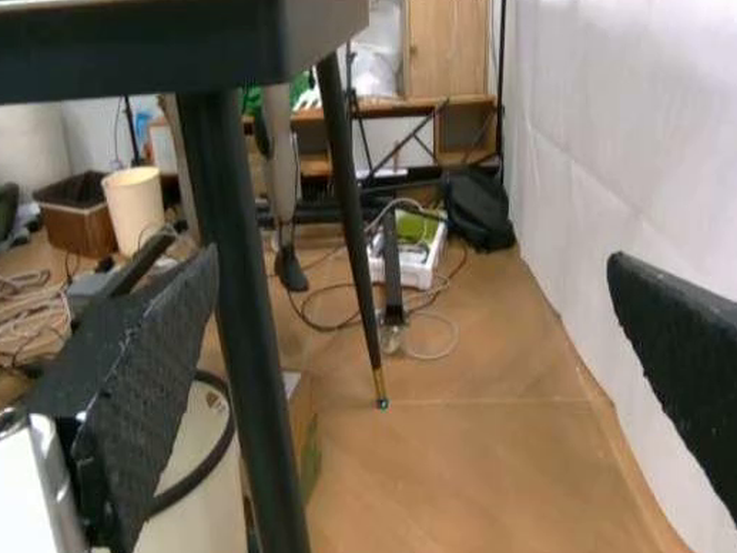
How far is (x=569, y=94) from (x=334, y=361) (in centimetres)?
89.4

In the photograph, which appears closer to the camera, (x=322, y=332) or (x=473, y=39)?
(x=322, y=332)

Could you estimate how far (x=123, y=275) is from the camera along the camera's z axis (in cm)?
164.2

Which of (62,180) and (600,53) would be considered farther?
(62,180)

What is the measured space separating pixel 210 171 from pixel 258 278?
7.8cm

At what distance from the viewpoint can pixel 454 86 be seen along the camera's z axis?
7.473 ft

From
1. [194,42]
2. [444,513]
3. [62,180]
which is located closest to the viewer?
[194,42]

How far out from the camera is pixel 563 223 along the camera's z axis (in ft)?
4.42

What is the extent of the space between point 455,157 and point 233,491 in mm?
2028

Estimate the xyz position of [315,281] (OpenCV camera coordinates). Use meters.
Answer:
(-0.212, 0.012, 1.864)

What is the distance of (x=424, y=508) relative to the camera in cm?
101.6

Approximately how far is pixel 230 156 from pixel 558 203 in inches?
48.94

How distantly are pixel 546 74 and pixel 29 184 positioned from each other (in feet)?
8.54

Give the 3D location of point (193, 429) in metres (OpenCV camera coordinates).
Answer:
(-0.251, 0.164, 0.662)

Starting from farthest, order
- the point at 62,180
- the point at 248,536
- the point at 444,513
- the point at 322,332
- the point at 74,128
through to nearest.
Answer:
the point at 74,128 > the point at 62,180 > the point at 322,332 > the point at 444,513 > the point at 248,536

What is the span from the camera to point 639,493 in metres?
0.99

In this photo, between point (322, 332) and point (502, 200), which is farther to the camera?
point (502, 200)

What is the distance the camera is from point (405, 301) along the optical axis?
1.69 metres

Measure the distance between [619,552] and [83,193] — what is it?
8.311ft

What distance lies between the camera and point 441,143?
7.816 feet

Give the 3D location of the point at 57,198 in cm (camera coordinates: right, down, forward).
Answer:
(-155.8, -29.3, 227.4)

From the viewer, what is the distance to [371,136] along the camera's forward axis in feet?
7.74

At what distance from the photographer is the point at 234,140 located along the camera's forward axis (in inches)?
13.83
